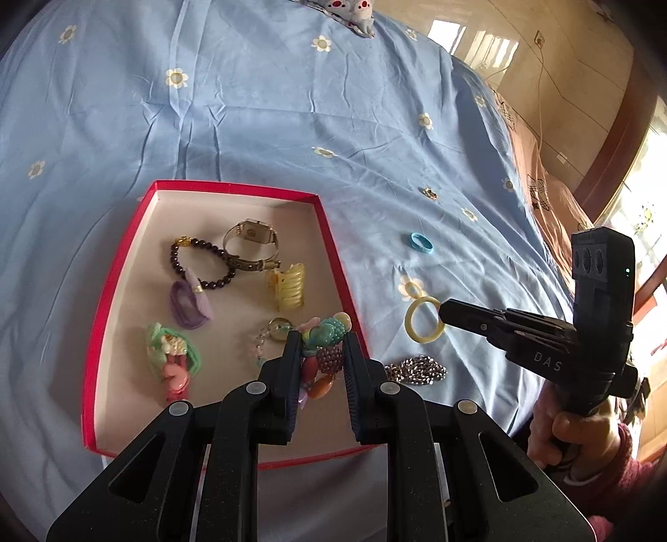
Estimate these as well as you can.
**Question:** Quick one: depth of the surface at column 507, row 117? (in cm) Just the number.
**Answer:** 69.9

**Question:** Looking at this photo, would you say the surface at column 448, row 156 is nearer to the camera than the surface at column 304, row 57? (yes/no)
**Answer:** no

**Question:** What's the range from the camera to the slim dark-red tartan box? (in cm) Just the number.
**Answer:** slim dark-red tartan box not visible

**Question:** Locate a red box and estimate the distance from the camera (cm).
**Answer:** column 234, row 185, 28.3 cm

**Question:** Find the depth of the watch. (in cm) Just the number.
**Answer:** 26.3

